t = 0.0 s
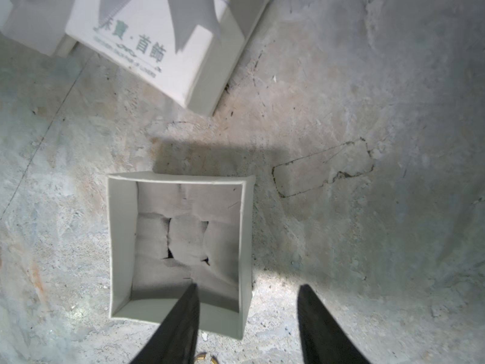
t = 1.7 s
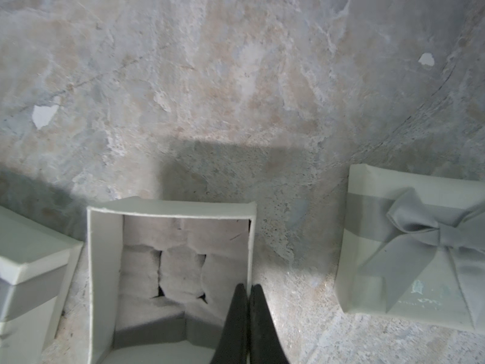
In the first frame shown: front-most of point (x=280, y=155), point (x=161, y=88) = point (x=161, y=88)
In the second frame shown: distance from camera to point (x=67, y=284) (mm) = 140
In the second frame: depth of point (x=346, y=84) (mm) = 129
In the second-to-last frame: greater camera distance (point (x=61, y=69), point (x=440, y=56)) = point (x=61, y=69)
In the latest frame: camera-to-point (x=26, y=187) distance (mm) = 148
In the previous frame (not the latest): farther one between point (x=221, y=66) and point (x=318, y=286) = point (x=318, y=286)
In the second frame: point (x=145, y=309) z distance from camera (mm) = 117
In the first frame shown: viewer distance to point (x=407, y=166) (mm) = 110
